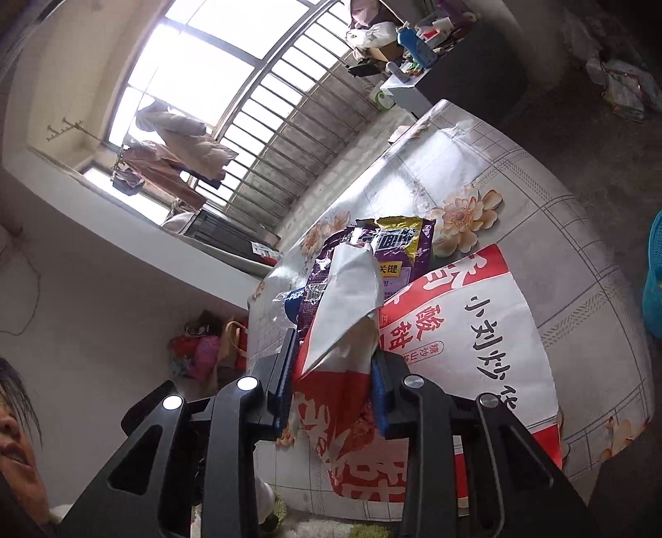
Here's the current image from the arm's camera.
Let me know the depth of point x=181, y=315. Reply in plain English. It's roughly 1.39 metres from the lens.
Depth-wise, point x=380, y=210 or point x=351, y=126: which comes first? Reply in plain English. Point x=380, y=210.
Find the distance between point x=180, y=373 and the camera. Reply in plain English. The camera is 1.32 metres from point x=180, y=373.
